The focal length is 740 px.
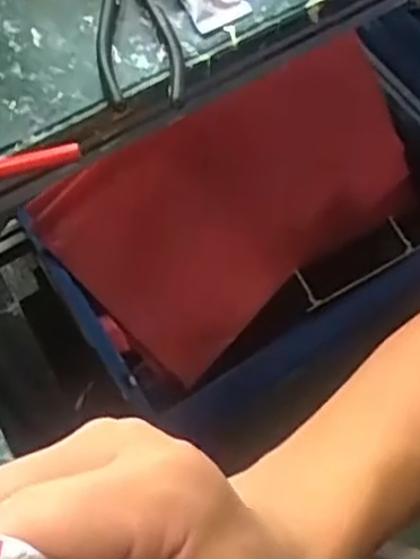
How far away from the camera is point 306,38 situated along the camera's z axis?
48.4 centimetres

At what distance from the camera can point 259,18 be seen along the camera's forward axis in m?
0.457

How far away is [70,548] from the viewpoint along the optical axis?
183mm

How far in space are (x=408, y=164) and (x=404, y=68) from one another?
0.213m

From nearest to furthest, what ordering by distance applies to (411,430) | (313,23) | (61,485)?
1. (61,485)
2. (411,430)
3. (313,23)

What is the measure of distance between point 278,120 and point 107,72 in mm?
510

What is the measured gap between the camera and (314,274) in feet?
3.045

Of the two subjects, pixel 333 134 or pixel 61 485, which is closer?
pixel 61 485

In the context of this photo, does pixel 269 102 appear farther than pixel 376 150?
No

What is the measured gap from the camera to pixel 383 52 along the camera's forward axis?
3.671 ft

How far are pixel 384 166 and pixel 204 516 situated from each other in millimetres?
874

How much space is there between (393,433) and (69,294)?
659mm

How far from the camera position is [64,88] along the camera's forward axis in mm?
430

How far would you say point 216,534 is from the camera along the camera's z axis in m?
0.204

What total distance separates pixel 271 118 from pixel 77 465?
2.488ft

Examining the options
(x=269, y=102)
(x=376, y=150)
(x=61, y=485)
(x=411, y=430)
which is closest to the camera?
(x=61, y=485)

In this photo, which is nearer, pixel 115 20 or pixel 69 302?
pixel 115 20

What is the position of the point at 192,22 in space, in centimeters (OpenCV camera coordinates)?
(-1.1, -16.1, 45.3)

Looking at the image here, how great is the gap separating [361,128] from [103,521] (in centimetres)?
87.9

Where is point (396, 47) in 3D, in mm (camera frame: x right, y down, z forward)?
(287, -354, 1116)

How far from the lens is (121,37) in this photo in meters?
0.455

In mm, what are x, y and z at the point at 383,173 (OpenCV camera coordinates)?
(239, -146, 1018)

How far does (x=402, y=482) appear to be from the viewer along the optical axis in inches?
11.35
